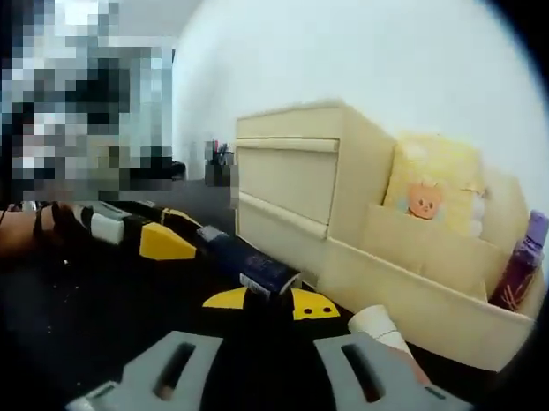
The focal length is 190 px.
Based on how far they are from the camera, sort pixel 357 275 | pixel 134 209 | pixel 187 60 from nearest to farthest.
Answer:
pixel 357 275, pixel 134 209, pixel 187 60

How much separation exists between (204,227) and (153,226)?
62 millimetres

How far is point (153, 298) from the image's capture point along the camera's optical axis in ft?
0.373

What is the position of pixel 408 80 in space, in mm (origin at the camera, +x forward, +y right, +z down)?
(198, 225, -208)

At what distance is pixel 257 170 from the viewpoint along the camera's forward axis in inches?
7.06

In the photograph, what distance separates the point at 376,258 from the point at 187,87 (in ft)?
4.972

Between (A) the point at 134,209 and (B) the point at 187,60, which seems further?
(B) the point at 187,60

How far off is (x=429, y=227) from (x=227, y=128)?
0.699m

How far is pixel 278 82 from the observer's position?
0.425 m

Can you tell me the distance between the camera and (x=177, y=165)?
44.74 inches

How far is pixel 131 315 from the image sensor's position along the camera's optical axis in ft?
0.289

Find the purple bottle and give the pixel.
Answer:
[521,261]

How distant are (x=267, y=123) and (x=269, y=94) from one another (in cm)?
38.1

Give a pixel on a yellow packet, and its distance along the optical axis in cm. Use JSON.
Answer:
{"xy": [428, 195], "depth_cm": 14.6}

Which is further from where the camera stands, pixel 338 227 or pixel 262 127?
pixel 262 127

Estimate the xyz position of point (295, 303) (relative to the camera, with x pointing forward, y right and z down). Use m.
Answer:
(0.086, 0.011, 0.051)

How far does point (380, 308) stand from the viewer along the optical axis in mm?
89

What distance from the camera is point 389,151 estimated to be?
0.175m

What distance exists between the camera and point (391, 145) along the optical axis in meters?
0.177
